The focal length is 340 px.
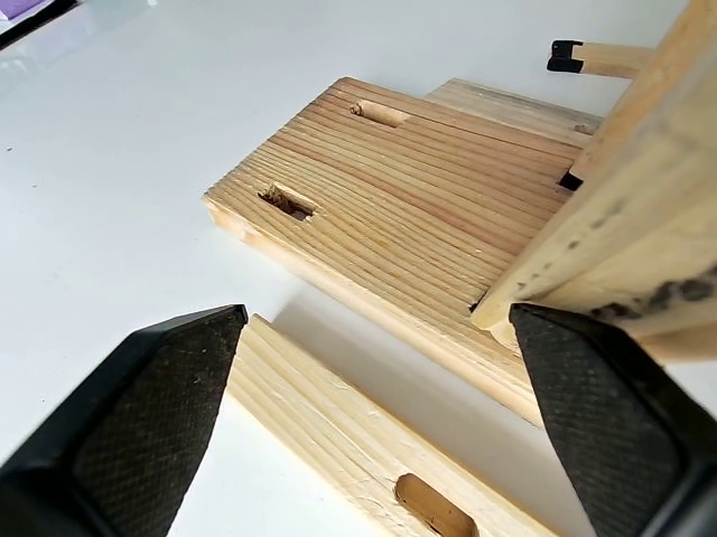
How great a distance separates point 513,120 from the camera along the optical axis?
0.757ft

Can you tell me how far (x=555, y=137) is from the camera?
0.215m

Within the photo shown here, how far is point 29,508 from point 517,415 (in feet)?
0.479

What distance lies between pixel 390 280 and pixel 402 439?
66 millimetres

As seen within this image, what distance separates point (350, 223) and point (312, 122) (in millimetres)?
92

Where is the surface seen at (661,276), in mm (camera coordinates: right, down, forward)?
(57, -3, 67)

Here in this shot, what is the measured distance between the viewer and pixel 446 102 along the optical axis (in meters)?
0.250

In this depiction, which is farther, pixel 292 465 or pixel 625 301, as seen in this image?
pixel 292 465

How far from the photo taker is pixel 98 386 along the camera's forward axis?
0.056m

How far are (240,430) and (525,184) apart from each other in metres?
0.183

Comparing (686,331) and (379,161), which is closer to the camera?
(686,331)

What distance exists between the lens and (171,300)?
19.2 centimetres

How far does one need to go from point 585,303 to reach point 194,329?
0.304ft

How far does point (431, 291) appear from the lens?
149 mm

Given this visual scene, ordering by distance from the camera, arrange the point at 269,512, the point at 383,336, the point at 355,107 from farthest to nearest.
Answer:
1. the point at 355,107
2. the point at 383,336
3. the point at 269,512

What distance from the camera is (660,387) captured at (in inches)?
2.13

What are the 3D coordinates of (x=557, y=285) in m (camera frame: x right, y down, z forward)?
(0.048, -0.001, 0.086)

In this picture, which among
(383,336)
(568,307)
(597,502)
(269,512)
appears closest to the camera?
(597,502)

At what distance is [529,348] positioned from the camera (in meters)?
0.083

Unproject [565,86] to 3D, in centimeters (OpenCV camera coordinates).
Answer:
(14.5, -15.1, 25.2)

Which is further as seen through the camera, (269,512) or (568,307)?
(269,512)

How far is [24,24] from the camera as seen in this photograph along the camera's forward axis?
457mm
